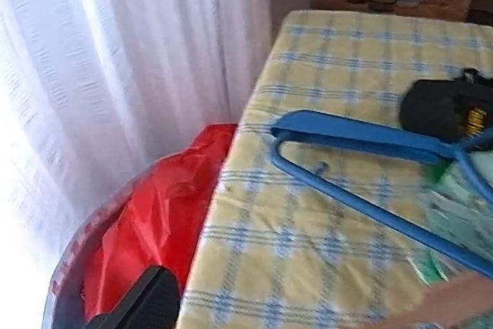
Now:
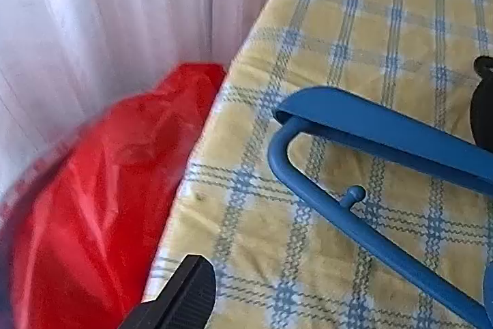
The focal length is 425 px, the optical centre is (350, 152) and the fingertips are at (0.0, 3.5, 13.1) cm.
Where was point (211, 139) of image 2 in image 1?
[233, 155]
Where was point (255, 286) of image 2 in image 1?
[266, 234]
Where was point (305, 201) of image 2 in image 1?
[292, 176]
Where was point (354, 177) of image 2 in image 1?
[327, 165]
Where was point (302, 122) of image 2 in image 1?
[288, 132]
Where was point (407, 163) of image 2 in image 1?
[356, 147]
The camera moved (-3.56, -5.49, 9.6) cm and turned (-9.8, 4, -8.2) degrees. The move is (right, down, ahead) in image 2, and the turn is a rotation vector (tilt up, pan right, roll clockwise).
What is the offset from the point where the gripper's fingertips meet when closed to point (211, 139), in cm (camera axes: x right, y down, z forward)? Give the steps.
Match in image 1: (233, 155)
Lens distortion: small
Without the rotation = (233, 155) rotated by (9.8, -4, 8.2) degrees = (204, 61)
Parallax in y = 61 − 139 = -78 px
Pixels from centre = 61 − 152 = -91 px
Depth = (focal length × move down − pixels from centre × move ahead) / parallax = (425 × (-5.49) − (-91) × 9.6) / (-78) = (-2333.25 − (-873.6)) / (-78) = -1459.65 / (-78) = 18.7 cm
Right of the camera ≈ -6.4 cm
Down from the camera ≈ -0.6 cm
From the fingertips = (right, down, depth) − fingertips = (-6.4, -0.6, 18.7) − (0.0, 3.5, 13.1) = (-6.4, -4.1, 5.6) cm
Between the fingers? no
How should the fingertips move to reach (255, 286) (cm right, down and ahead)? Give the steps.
Match in image 1: (266, 234)
Lens distortion: small
Without the rotation = (266, 234) rotated by (9.8, -4, 8.2) degrees = (231, 146)
Parallax in y = 146 − 286 = -140 px
Pixels from centre = 146 − 152 = -6 px
Depth = (focal length × move down − pixels from centre × move ahead) / parallax = (425 × (-5.49) − (-6) × 9.6) / (-140) = (-2333.25 − (-57.6)) / (-140) = -2275.65 / (-140) = 16.3 cm
Right of the camera ≈ -3.8 cm
Down from the camera ≈ 5.4 cm
From the fingertips = (right, down, depth) − fingertips = (-3.8, 5.4, 16.3) − (0.0, 3.5, 13.1) = (-3.8, 1.9, 3.2) cm
Between the fingers? no
